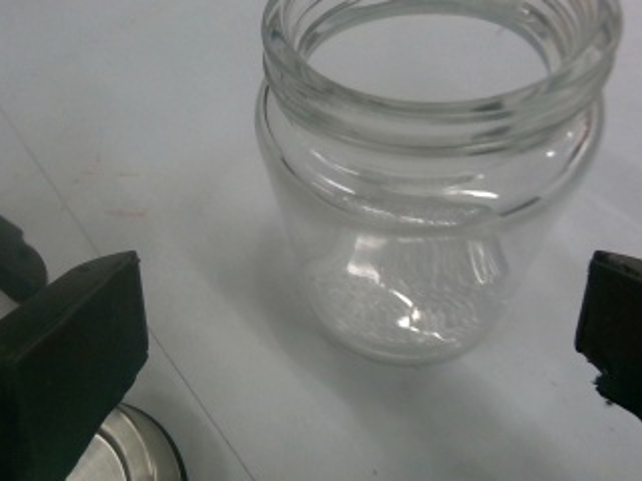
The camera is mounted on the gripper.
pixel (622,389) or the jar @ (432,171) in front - pixel (622,389)
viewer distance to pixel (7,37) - 11.2 in
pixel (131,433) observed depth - 4.9 in
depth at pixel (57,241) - 7.4 in
